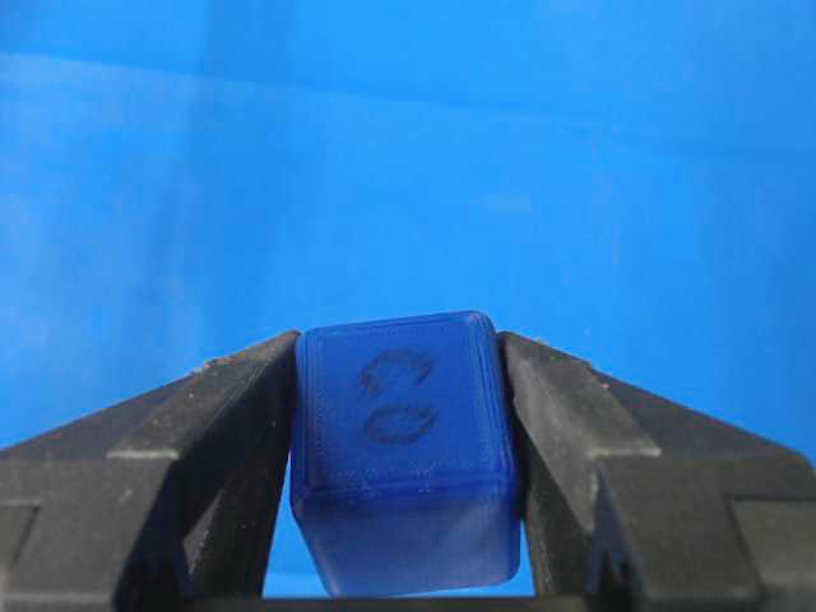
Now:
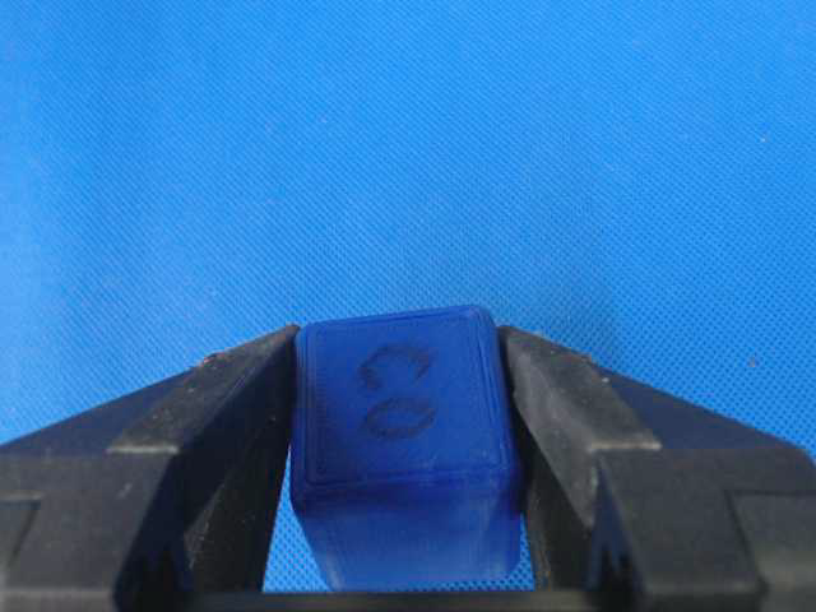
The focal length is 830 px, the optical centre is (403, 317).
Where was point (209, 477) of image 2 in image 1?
on the gripper
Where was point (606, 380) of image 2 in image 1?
on the gripper
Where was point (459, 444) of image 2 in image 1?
moved
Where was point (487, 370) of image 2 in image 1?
moved
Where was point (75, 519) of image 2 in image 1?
on the gripper
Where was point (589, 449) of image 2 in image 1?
on the gripper
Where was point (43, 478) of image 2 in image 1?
on the gripper
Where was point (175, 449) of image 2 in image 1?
on the gripper
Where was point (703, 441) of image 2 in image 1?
on the gripper
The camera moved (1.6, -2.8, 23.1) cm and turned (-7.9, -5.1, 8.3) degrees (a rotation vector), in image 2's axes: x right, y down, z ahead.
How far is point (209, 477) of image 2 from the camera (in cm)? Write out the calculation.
In image 1: it moves with the camera, so can't triangulate
Depth ≈ 10.3 cm
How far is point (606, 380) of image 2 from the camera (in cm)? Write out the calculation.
In image 1: it moves with the camera, so can't triangulate
Depth ≈ 11.9 cm
